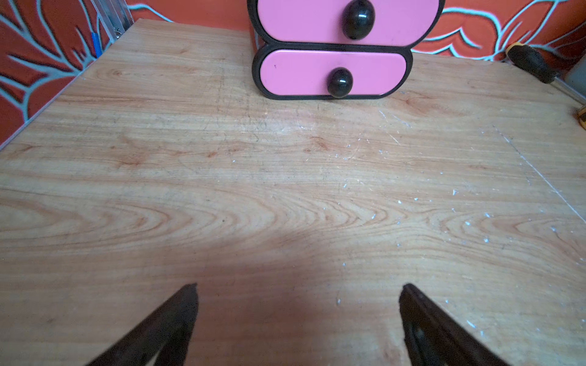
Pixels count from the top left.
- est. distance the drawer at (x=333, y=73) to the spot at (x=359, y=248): 182 mm
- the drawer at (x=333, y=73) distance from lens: 237 mm
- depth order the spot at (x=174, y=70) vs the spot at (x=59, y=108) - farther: the spot at (x=174, y=70)
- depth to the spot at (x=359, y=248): 165 mm
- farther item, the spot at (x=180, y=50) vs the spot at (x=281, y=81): the spot at (x=180, y=50)
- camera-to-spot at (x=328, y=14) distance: 195 mm
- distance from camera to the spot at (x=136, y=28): 340 mm
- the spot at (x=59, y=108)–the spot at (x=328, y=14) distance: 292 mm
